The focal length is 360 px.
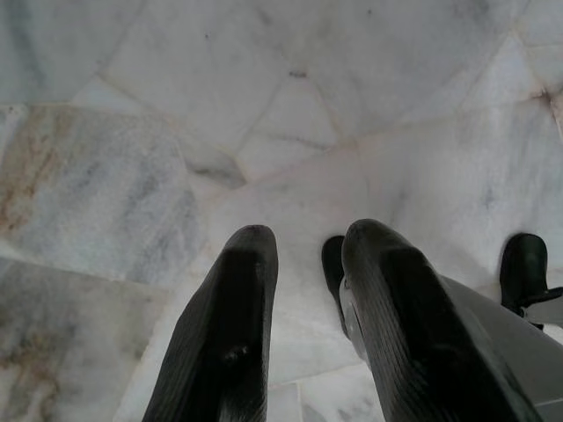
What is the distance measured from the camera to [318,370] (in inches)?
26.71

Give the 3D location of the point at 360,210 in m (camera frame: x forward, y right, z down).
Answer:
(0.681, 0.143, 0.000)

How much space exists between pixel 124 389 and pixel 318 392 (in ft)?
1.258

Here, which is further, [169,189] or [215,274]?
[169,189]

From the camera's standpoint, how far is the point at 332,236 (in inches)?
26.87

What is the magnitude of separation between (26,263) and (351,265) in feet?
2.732

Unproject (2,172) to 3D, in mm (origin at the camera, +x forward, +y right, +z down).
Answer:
(730, -581, -78)

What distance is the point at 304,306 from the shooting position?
682 millimetres

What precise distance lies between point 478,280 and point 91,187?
0.776 meters

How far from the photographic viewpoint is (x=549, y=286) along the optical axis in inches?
25.94

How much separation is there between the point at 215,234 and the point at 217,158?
14.8 cm

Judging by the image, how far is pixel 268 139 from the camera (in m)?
0.694

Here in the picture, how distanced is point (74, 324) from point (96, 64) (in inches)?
20.82

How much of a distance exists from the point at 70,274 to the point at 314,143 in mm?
552

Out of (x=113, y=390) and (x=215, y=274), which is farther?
(x=113, y=390)

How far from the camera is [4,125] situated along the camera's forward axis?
2.405 feet

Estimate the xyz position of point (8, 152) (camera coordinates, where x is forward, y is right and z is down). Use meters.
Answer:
(0.730, -0.569, -0.120)

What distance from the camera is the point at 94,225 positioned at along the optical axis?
2.341 feet

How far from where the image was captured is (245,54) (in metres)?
0.702

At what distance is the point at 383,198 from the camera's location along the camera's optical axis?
2.229 ft
